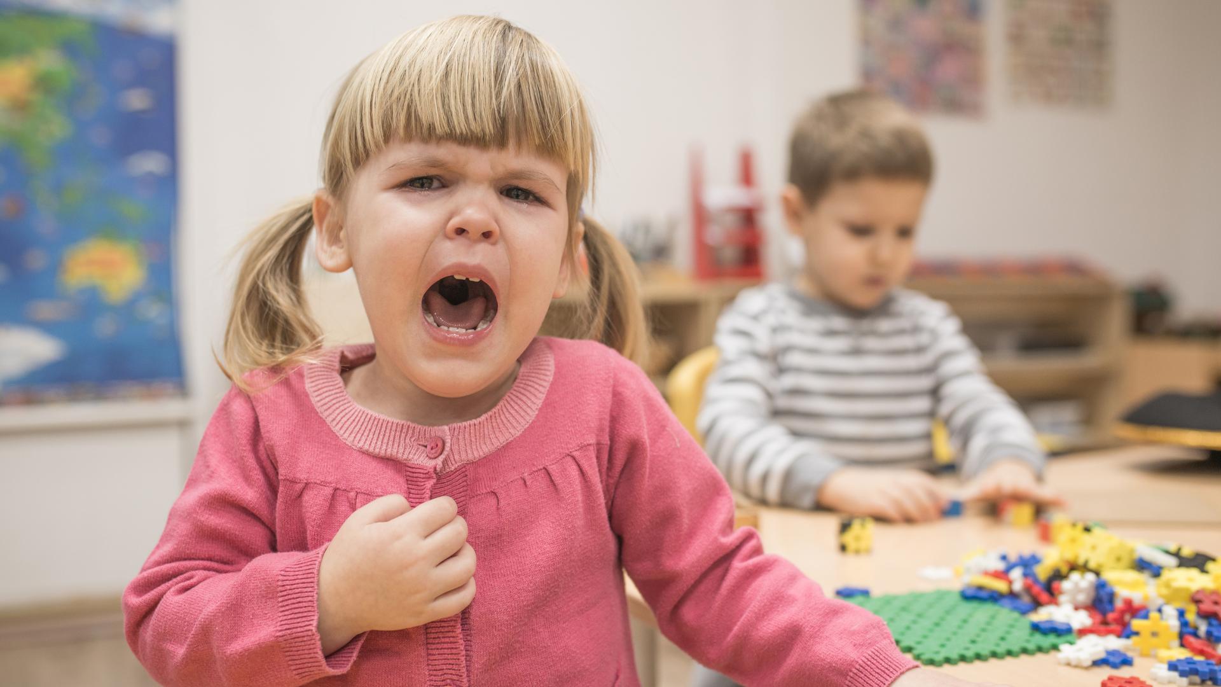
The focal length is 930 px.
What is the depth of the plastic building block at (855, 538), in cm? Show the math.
Edge pixels: (855, 517), (855, 554)
Actual size ≈ 3.6 cm
Size in pixels = 554 − 517 = 37 px
Distance = focal length × actual size / size in pixels = 930 × 3.6 / 37 = 90.5 cm
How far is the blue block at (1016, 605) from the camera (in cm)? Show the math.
Edge pixels: (999, 598), (1032, 610)
Actual size ≈ 2.9 cm
Size in pixels = √((1032 − 999)² + (610 − 598)²) = 35 px
Distance = focal length × actual size / size in pixels = 930 × 2.9 / 35 = 77.1 cm
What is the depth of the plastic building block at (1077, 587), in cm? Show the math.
Edge pixels: (1058, 591), (1095, 591)
Actual size ≈ 3.0 cm
Size in pixels = 1095 − 1058 = 37 px
Distance = focal length × actual size / size in pixels = 930 × 3.0 / 37 = 75.4 cm
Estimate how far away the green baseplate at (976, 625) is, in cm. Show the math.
Edge pixels: (852, 599), (1074, 638)
Actual size ≈ 17.1 cm
Size in pixels = √((1074 − 852)² + (638 − 599)²) = 225 px
Distance = focal length × actual size / size in pixels = 930 × 17.1 / 225 = 70.7 cm
